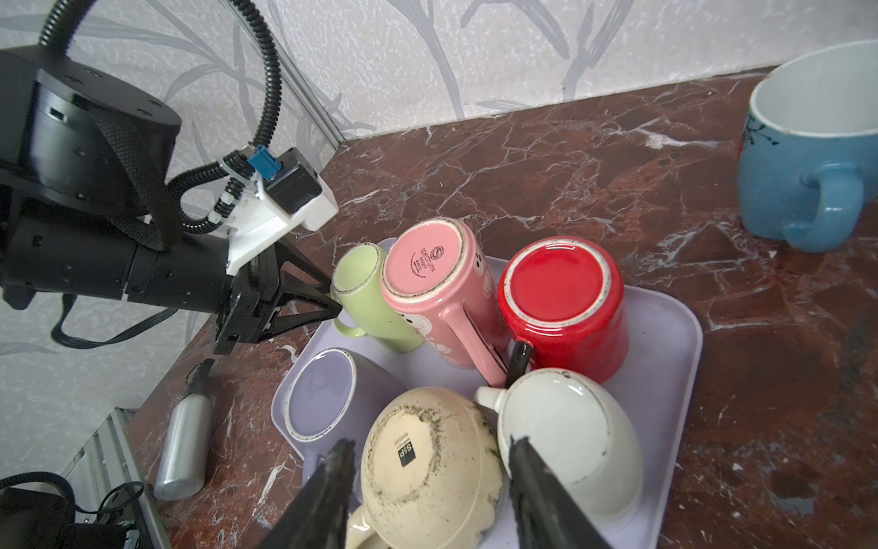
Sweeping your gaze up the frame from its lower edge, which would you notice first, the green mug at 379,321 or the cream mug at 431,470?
the cream mug
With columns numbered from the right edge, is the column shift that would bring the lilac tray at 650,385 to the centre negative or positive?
positive
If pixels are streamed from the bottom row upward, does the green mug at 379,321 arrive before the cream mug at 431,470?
no
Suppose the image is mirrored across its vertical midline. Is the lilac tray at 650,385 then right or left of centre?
left
